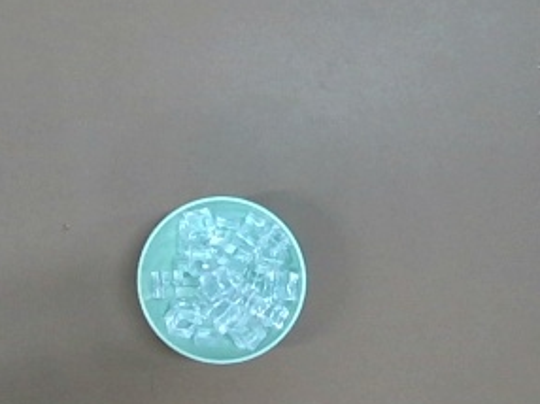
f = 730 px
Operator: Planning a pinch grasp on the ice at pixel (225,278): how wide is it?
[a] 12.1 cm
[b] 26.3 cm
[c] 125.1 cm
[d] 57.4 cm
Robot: [a]
